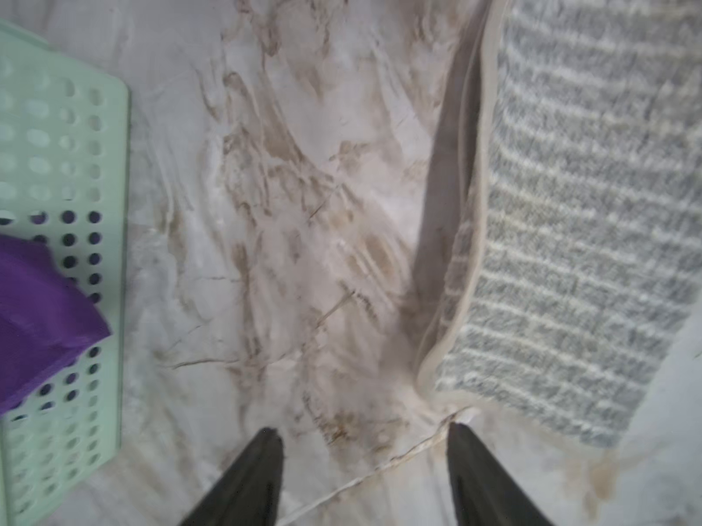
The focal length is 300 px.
Should the camera swing right or left to bring the grey dishcloth toward the centre of the view?
right

Is a small rightward camera yaw a good way to centre the grey dishcloth?
yes

